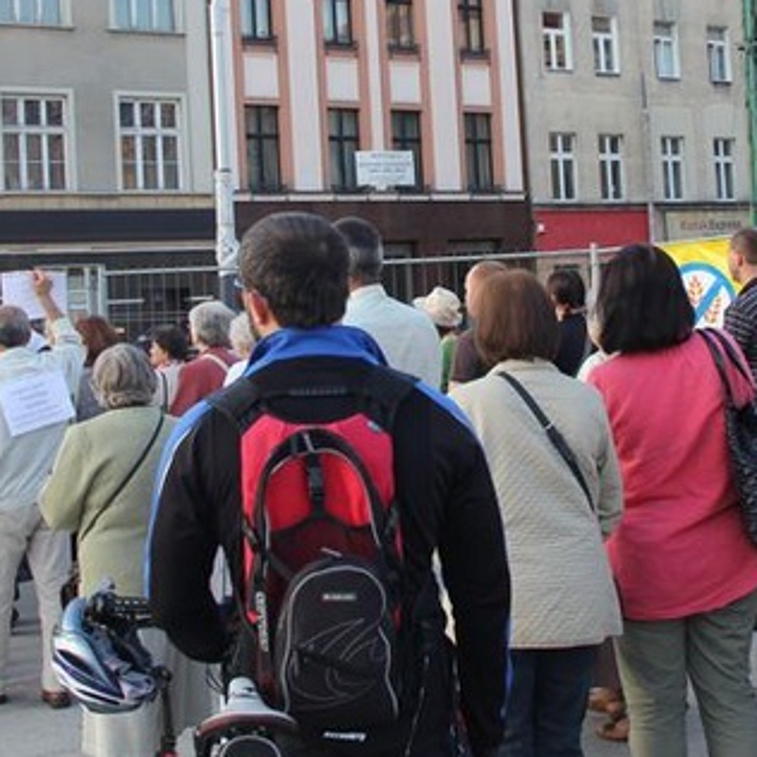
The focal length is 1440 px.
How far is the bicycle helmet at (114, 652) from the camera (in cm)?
301.8
